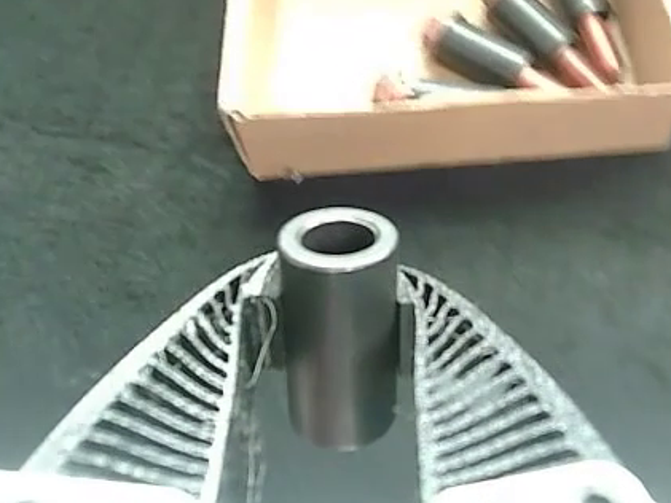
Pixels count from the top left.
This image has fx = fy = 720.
Q: Distance of the dark sleeve at (338, 335) from the lens?
A) 0.180 metres
B) 0.115 metres
A: B)
Q: How wide must the gripper open to fit around the dark sleeve at (338, 335)?
A) 0.036 metres
B) 0.119 metres
C) 0.020 metres
D) 0.065 metres
A: C)
Q: What's the span of the dark sleeve at (338, 335) along its longest direction?
A) 0.042 metres
B) 0.065 metres
A: A)
